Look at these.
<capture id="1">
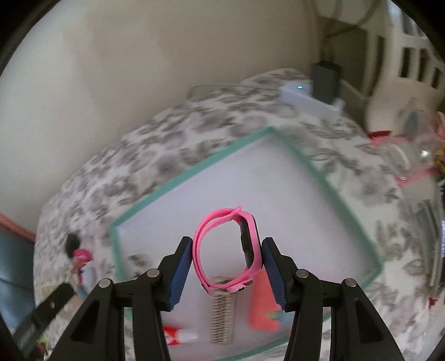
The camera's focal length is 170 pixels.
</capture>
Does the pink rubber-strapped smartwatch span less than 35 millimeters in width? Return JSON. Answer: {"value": false}
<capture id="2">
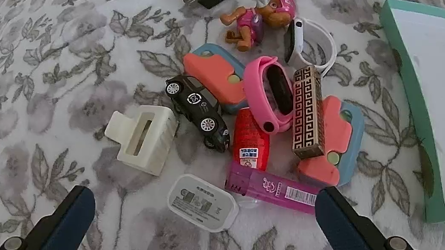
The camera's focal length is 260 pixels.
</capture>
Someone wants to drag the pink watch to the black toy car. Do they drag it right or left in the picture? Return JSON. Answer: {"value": "left"}
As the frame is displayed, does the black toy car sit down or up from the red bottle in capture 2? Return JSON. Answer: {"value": "up"}
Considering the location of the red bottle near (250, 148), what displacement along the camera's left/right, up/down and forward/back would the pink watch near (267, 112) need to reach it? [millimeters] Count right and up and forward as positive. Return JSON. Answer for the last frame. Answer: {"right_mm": -10, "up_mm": -27, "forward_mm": 8}
